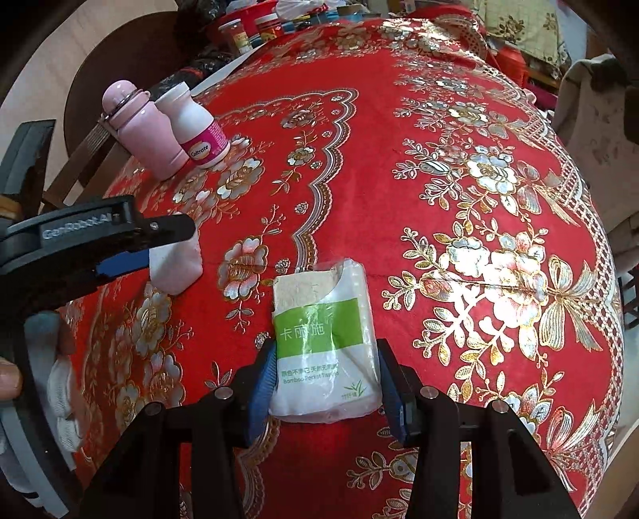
Range to the tissue pack, in m?
0.109 metres
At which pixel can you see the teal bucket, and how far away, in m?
no teal bucket in this image
